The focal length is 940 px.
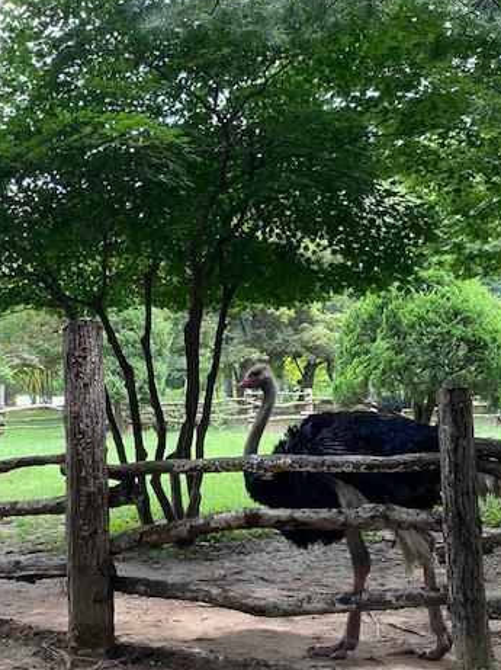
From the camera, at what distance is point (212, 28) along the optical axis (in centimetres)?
656

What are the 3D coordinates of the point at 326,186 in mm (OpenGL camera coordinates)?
(604, 1195, -7658)

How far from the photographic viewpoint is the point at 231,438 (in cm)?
2359

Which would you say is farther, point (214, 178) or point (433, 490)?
point (214, 178)

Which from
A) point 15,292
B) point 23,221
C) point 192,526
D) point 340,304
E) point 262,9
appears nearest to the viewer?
point 192,526

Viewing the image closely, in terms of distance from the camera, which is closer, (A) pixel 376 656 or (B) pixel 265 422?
(A) pixel 376 656

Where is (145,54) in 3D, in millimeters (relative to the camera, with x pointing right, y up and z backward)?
(-847, 2258, -7577)

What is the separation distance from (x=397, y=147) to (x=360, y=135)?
0.85m

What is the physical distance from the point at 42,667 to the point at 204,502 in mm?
7028

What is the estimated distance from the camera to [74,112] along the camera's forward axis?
682 centimetres

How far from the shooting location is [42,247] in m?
7.56

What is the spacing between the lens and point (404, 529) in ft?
15.3

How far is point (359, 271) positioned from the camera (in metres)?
8.56

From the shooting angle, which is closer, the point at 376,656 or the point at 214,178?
the point at 376,656

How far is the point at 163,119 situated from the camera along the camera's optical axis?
7.58m

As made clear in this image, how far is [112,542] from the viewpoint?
479cm

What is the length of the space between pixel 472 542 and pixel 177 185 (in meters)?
3.74

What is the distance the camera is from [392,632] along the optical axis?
5.29 metres

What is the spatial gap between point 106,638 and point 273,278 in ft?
15.4

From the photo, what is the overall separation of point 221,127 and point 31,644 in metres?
4.34

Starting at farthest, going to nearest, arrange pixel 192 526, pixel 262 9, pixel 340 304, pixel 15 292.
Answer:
pixel 340 304
pixel 15 292
pixel 262 9
pixel 192 526

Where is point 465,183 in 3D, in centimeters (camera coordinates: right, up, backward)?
(198, 140, -886)

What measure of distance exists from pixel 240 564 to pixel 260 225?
290 centimetres
